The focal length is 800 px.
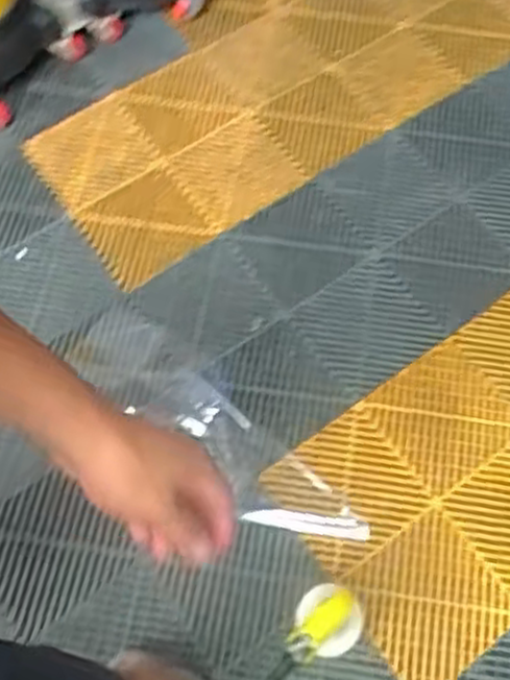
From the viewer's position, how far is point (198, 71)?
1592 millimetres

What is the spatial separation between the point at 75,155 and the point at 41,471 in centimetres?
63.8

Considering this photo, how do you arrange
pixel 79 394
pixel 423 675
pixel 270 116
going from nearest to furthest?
pixel 79 394, pixel 423 675, pixel 270 116

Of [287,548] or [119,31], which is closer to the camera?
[287,548]

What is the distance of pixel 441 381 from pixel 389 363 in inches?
3.53

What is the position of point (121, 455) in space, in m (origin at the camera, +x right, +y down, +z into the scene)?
(-0.080, 0.069, 0.498)

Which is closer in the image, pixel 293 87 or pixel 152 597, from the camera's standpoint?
pixel 152 597

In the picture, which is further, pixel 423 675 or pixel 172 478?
pixel 423 675

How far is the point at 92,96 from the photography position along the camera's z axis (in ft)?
5.648

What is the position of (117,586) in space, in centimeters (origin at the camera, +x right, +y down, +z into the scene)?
(-19.6, 35.5, 121.1)

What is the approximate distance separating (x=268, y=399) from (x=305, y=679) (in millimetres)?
410

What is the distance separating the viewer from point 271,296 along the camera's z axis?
1.382 m

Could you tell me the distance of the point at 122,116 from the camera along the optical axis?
160.7cm

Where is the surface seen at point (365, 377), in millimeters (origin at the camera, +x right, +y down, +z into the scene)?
(182, 60, 1306)

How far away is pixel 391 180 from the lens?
1.464 m

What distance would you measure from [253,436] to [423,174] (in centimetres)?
59.6

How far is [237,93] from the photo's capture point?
5.195 ft

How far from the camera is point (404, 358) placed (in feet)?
4.296

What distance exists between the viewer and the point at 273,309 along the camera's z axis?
4.510 feet

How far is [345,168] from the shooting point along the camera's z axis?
148.0cm

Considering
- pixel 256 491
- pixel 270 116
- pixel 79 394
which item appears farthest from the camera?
pixel 270 116

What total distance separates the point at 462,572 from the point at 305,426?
0.320m

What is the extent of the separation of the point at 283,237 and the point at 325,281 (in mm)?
116
